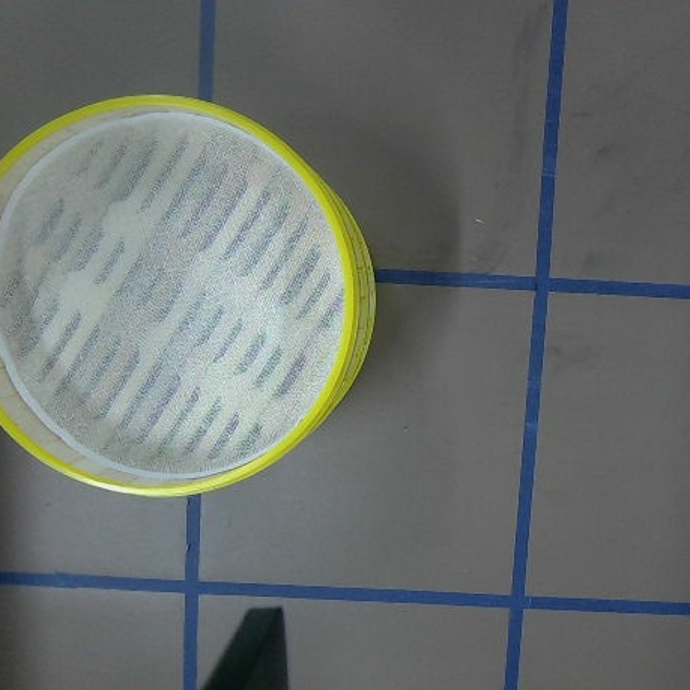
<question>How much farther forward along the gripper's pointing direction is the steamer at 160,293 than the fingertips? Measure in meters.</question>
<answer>0.255</answer>
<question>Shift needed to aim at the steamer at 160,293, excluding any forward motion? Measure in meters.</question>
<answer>left by 0.177; up by 0.074</answer>
